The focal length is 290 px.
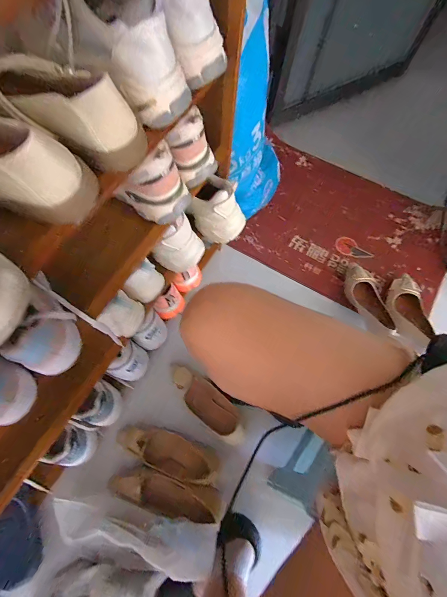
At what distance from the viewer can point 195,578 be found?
45.5 cm

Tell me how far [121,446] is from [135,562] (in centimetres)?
20.8

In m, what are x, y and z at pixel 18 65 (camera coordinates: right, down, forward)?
(-0.208, -0.235, 0.292)

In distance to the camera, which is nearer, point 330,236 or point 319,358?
point 319,358

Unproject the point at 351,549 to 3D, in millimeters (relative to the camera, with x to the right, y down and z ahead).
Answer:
(146, 290, 323)

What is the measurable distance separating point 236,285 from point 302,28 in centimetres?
91.2

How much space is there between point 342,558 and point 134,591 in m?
0.387

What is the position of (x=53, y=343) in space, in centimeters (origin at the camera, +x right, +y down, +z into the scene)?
(-21.0, 5.7, 34.2)

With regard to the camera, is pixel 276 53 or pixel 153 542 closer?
pixel 153 542

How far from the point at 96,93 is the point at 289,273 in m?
0.693

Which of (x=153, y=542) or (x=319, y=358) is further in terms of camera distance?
(x=153, y=542)

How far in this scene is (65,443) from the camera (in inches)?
22.18

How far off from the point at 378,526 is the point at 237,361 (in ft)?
0.722

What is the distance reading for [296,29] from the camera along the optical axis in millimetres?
860

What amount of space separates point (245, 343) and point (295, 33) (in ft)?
3.238

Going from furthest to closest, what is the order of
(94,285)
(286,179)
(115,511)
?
(286,179)
(115,511)
(94,285)

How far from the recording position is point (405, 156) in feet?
3.223

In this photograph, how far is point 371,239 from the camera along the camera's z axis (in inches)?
37.06

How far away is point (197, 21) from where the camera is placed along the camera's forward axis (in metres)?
0.332

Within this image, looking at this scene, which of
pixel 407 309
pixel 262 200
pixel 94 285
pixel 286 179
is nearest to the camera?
pixel 94 285

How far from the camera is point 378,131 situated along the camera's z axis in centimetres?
99.0

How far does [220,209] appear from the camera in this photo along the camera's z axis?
61.0cm

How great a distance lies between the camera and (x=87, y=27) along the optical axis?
294mm
